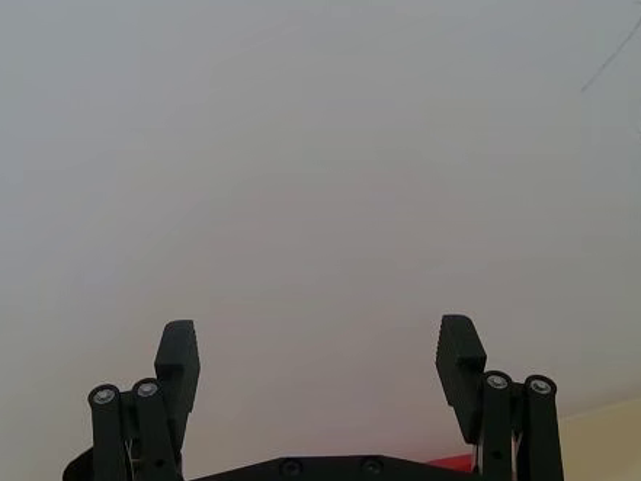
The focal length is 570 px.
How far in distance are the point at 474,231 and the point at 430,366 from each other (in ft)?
0.369

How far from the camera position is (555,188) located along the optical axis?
0.454 meters

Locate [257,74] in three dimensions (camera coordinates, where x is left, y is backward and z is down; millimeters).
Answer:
(39, -355, -102)

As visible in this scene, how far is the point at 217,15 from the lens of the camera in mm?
340

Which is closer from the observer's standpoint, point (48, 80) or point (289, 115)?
point (48, 80)

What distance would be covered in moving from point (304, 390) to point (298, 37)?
0.242 m

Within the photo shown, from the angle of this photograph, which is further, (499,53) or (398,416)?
(398,416)

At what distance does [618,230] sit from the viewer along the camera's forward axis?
1.603 ft

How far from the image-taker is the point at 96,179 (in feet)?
1.098

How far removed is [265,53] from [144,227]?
13.0 centimetres

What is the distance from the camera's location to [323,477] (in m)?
0.112

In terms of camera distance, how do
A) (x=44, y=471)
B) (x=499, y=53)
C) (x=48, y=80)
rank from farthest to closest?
(x=499, y=53) → (x=44, y=471) → (x=48, y=80)

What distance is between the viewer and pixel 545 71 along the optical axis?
0.422 meters

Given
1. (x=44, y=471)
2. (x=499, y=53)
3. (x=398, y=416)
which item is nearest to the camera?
(x=44, y=471)

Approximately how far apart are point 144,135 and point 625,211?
389 mm

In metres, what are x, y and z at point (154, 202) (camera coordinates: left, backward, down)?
(0.102, -0.350, -0.023)

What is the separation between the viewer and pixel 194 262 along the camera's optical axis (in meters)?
0.364

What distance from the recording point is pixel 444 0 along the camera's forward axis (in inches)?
15.08

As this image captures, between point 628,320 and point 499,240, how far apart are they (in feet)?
0.574

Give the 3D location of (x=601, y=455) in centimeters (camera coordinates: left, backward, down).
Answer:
(-24.9, -50.5, 19.1)

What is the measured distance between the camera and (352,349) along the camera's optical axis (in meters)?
0.425

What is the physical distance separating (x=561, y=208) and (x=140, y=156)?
0.324 m

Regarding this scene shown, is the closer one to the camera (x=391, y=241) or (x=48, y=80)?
(x=48, y=80)
